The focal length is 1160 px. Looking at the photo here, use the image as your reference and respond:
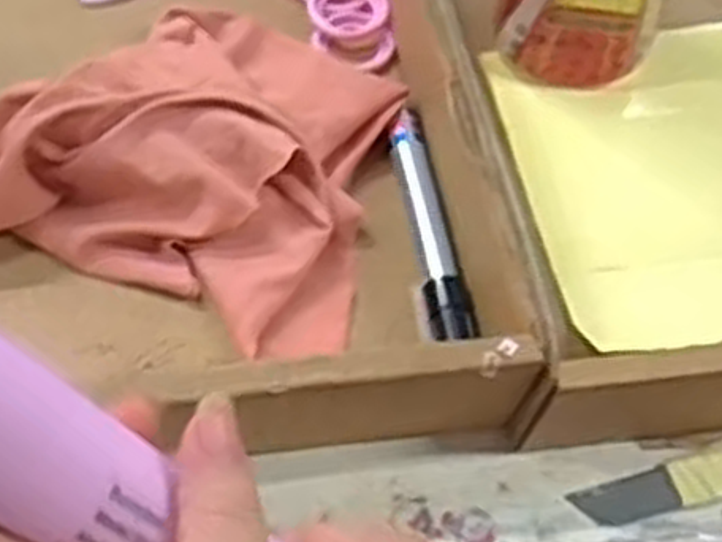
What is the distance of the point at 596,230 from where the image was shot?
1.686ft

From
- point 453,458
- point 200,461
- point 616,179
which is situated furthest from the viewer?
point 616,179

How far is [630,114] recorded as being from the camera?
1.798ft

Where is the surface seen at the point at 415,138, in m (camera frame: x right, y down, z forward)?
(0.022, -0.056, 0.512)

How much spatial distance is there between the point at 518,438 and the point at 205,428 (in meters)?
0.211

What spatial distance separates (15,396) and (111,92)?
24.9cm

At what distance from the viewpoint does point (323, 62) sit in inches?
21.09

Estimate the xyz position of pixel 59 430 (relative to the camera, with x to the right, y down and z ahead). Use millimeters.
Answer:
(-69, 36, 260)

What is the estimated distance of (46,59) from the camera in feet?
1.749

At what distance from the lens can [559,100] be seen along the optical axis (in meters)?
0.548

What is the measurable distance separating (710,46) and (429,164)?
0.507 ft

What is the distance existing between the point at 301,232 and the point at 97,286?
86 mm

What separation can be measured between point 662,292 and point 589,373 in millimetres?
100

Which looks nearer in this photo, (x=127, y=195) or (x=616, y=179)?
(x=127, y=195)

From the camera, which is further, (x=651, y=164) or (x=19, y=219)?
(x=651, y=164)

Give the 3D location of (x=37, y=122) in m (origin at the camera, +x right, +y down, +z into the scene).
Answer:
(-0.129, -0.059, 0.453)

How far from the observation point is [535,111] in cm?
54.3

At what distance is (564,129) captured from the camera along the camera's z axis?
0.540 metres

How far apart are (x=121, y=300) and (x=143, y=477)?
19.6 cm

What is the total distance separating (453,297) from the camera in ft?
1.529

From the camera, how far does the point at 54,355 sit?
17.32 inches

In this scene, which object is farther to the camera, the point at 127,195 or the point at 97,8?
the point at 97,8

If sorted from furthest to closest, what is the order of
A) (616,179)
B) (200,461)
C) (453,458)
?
(616,179) > (453,458) > (200,461)
